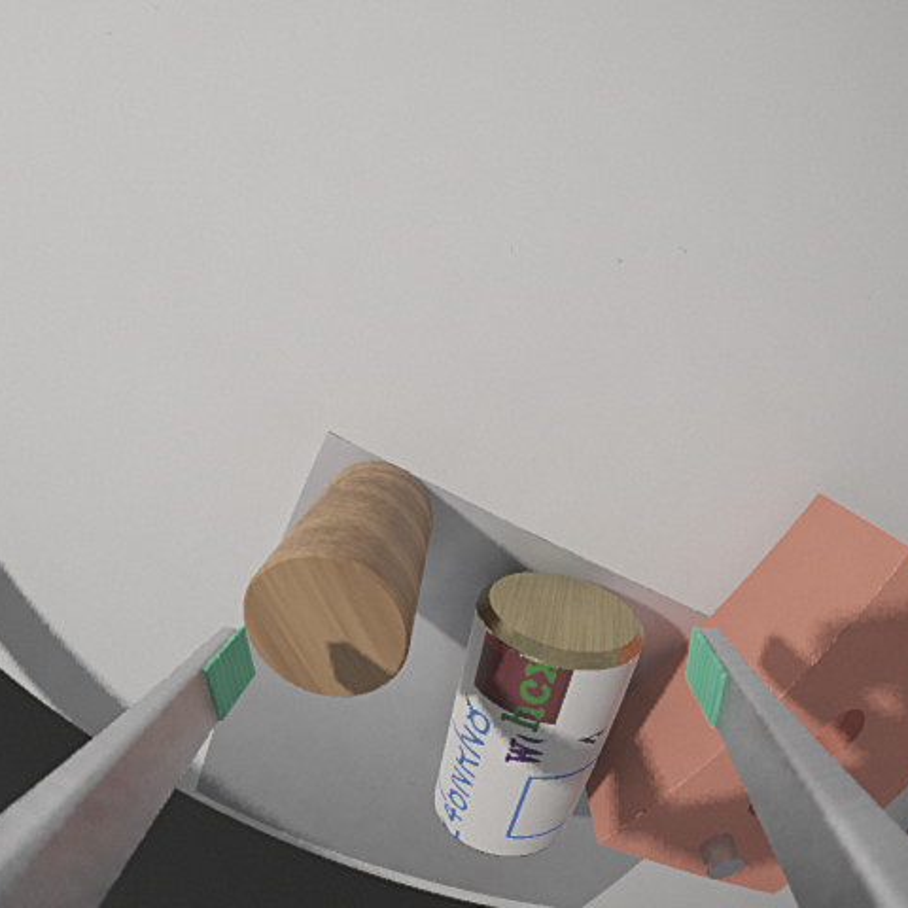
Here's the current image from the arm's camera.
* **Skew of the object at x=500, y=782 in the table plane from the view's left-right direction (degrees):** 80°
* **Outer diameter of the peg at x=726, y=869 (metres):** 0.018 meters
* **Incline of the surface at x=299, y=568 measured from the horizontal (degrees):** 0°
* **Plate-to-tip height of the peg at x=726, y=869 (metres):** 0.016 meters
